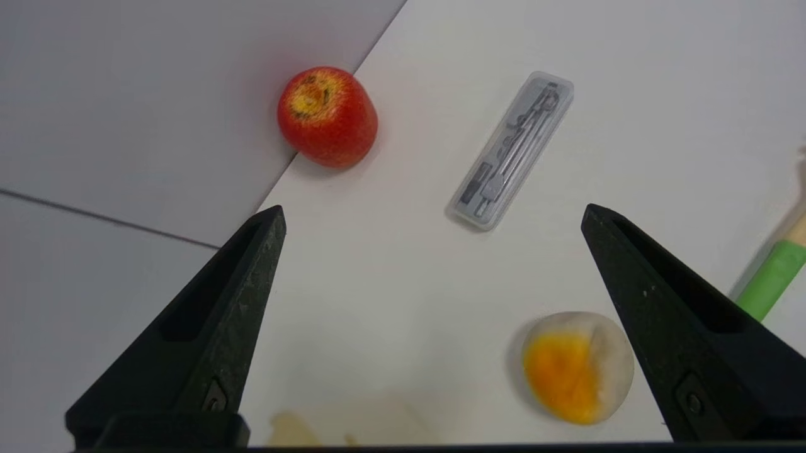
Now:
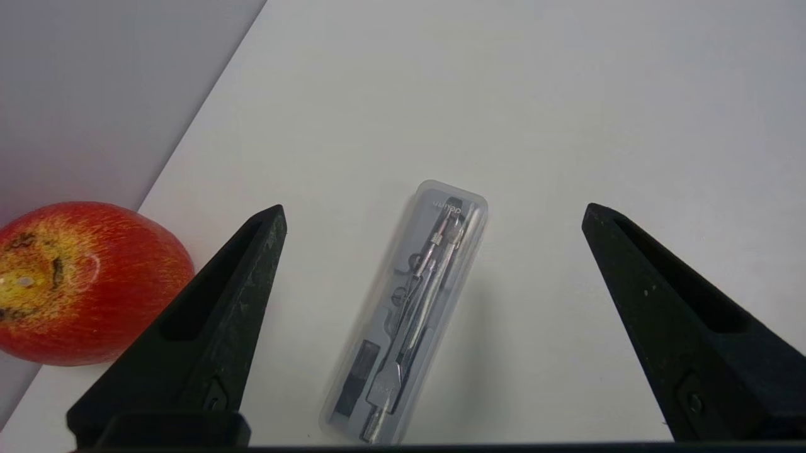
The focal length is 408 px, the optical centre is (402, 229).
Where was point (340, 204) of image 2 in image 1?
[474, 87]
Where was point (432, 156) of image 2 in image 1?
[541, 57]
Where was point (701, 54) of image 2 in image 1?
out of view
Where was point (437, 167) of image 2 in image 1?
[544, 64]
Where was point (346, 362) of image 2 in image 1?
[469, 177]
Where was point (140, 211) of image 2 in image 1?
hidden
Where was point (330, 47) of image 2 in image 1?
out of view
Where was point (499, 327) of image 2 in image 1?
[570, 162]
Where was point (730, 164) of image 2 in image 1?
[761, 61]
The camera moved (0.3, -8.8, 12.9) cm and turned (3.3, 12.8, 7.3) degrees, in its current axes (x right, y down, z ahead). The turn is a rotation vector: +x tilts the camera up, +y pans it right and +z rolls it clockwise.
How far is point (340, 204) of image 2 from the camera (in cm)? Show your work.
Match in image 1: (474, 87)
Lens distortion: small
With the camera's turn undone = (474, 87) rotated by (-3.3, -12.8, -7.3) degrees = (365, 112)
Disparity in y = 112 - 204 = -92 px
Pixels from centre = 112 - 229 = -117 px
Depth = (focal length * move down - pixels from centre * move ahead) / disparity = (408 * (-8.8) - (-117) * 12.9) / (-92) = (-3590.4 - (-1509.3)) / (-92) = -2081.1 / (-92) = 22.6 cm
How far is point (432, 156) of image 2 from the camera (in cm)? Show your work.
Match in image 1: (541, 57)
Lens distortion: small
With the camera's turn undone = (541, 57) rotated by (-3.3, -12.8, -7.3) degrees = (424, 81)
Disparity in y = 81 - 156 = -75 px
Pixels from centre = 81 - 229 = -148 px
Depth = (focal length * move down - pixels from centre * move ahead) / disparity = (408 * (-8.8) - (-148) * 12.9) / (-75) = (-3590.4 - (-1909.2)) / (-75) = -1681.2 / (-75) = 22.4 cm
